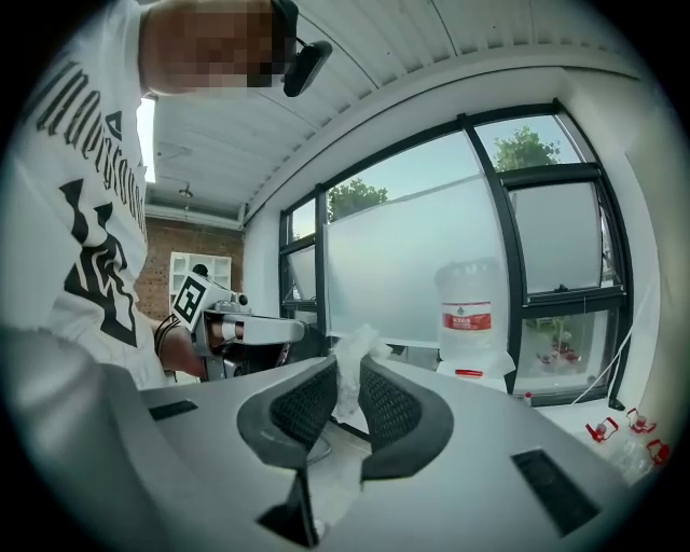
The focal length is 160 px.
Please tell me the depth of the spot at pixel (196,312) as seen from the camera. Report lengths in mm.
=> 163 mm
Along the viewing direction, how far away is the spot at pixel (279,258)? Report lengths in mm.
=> 2427 mm
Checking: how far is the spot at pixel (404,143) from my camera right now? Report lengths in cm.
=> 123.5 cm
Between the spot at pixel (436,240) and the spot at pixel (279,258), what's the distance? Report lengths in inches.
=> 85.1 in
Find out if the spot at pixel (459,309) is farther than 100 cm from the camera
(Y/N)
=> N
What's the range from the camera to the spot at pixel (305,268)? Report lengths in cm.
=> 212.6 cm
